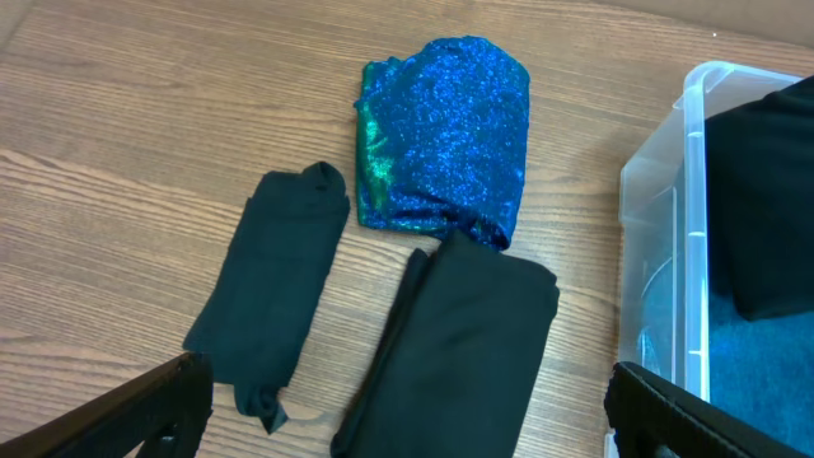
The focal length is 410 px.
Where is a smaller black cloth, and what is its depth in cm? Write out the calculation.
Pixel: (761, 132)
Edges: (759, 101), (759, 318)
Span in the image = 318 - 101 = 217 px
Physical span ≈ 17.2 cm
Depth = focal length · physical span / span in the image = 410 · 17.2 / 217 = 32.5 cm
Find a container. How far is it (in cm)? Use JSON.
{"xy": [663, 205], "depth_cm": 34.1}
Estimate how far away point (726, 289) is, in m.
0.346
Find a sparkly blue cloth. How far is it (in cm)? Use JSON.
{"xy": [441, 106], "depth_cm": 37.5}
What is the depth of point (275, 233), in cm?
37.1
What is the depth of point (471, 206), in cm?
35.3
